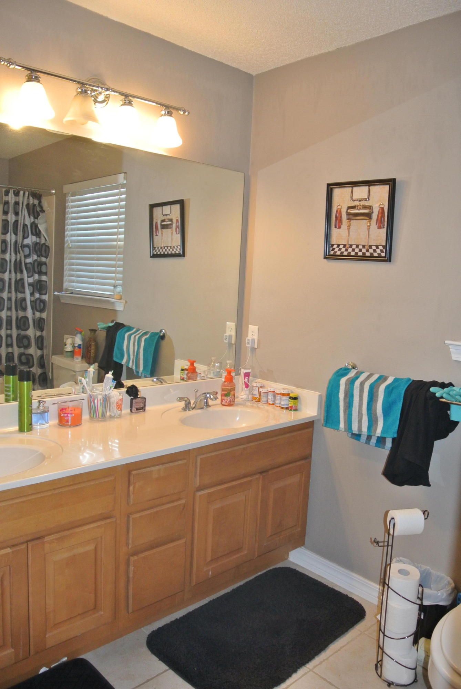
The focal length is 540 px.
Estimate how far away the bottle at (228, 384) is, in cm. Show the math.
Endpoints: (228, 368), (227, 406)
Actual span: about 19.2 cm
Span in the image = sqrt((228 - 227)^2 + (406 - 368)^2) = 38 px
Depth = focal length * actual span / span in the image = 540 * 19.2 / 38 = 272.8 cm
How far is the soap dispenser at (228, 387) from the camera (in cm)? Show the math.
Endpoints: (228, 368), (227, 406)
Actual span: about 19.1 cm
Span in the image = sqrt((228 - 227)^2 + (406 - 368)^2) = 38 px
Depth = focal length * actual span / span in the image = 540 * 19.1 / 38 = 271.4 cm
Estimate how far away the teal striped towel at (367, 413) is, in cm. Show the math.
Endpoints: (325, 393), (400, 413)
Actual span: about 32.9 cm
Span in the image = sqrt((400 - 325)^2 + (413 - 393)^2) = 78 px
Depth = focal length * actual span / span in the image = 540 * 32.9 / 78 = 227.8 cm
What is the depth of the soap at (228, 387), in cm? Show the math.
Endpoints: (228, 368), (227, 406)
Actual span: about 19.2 cm
Span in the image = sqrt((228 - 227)^2 + (406 - 368)^2) = 38 px
Depth = focal length * actual span / span in the image = 540 * 19.2 / 38 = 272.8 cm
